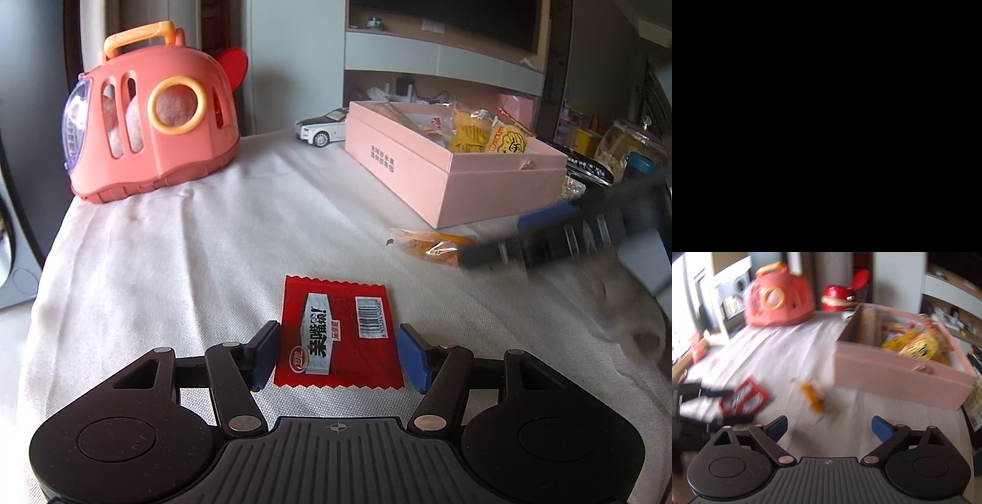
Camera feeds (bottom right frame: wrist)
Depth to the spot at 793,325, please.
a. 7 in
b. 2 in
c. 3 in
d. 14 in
d.
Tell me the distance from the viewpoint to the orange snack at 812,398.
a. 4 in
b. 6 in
b.
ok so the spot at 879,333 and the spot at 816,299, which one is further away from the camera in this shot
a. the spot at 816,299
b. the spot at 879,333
a.
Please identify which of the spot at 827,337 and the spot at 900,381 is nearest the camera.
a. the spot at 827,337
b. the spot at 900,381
b.
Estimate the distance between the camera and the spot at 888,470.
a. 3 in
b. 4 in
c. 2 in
c.
